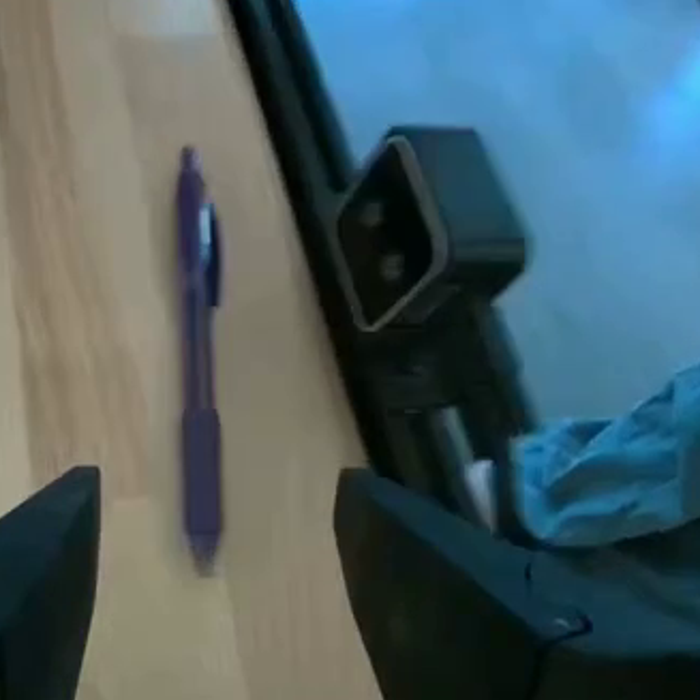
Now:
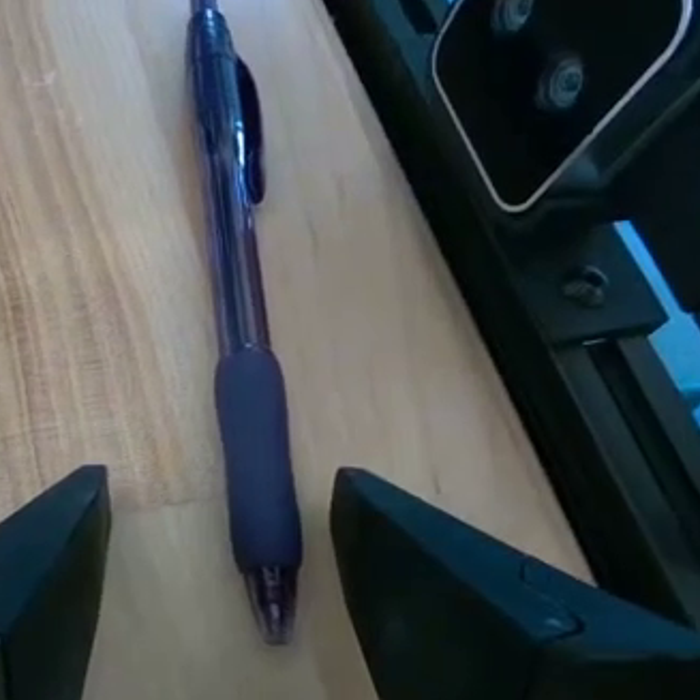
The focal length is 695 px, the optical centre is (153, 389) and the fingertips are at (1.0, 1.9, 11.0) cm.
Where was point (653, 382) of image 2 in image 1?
[442, 438]
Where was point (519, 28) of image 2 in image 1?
[375, 224]
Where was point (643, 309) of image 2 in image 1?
[441, 394]
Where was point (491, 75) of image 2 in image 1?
[360, 247]
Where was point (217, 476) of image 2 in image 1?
[178, 484]
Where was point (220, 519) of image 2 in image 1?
[178, 510]
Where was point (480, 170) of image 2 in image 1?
[355, 299]
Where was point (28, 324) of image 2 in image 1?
[66, 377]
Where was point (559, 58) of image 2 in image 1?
[392, 251]
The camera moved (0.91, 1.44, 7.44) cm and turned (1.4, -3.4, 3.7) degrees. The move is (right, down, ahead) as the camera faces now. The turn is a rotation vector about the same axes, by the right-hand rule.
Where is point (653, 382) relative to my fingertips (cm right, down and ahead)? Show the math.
Match in image 1: (442, 438)
Lens distortion: small
Corrected for the turn = (442, 438) rotated by (-1.4, 3.4, -3.7) degrees = (495, 436)
Parallax in x = 495 - 653 = -158 px
Pixels from centre = 495 - 153 = 342 px
Depth = (focal length · move right - pixels from centre · move ahead) / parallax = (695 · 0.91 - 342 · 7.44) / (-158) = (632.45 - 2544.48) / (-158) = -1912.03 / (-158) = 12.1 cm
Right of the camera = (x - centre x) · depth / focal length = (653 - 153) · 12.1 / 695 = 8.7 cm
Down from the camera = (y - centre y) · depth / focal length = (382 - 389) · 12.1 / 695 = -0.1 cm
From the fingertips = (right, down, depth) - fingertips = (8.7, -0.1, 12.1) - (1.0, 1.9, 11.0) = (7.7, -2.0, 1.1) cm
Between the fingers? no
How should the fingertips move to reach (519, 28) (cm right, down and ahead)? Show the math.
Match in image 1: (375, 224)
Lens distortion: small
Corrected for the turn = (375, 224) rotated by (-1.4, 3.4, -3.7) degrees = (409, 223)
Parallax in y = 223 - 28 = 195 px
Pixels from centre = 223 - 389 = -166 px
Depth = (focal length · move down - pixels from centre · move ahead) / parallax = (695 · 1.44 - (-166) · 7.44) / 195 = (1000.8 - (-1235.04)) / 195 = 2235.84 / 195 = 11.5 cm
Right of the camera = (x - centre x) · depth / focal length = (519 - 153) · 11.5 / 695 = 6.1 cm
Down from the camera = (y - centre y) · depth / focal length = (28 - 389) · 11.5 / 695 = -6.0 cm
From the fingertips = (right, down, depth) - fingertips = (6.1, -6.0, 11.5) - (1.0, 1.9, 11.0) = (5.1, -7.9, 0.5) cm
Between the fingers? no
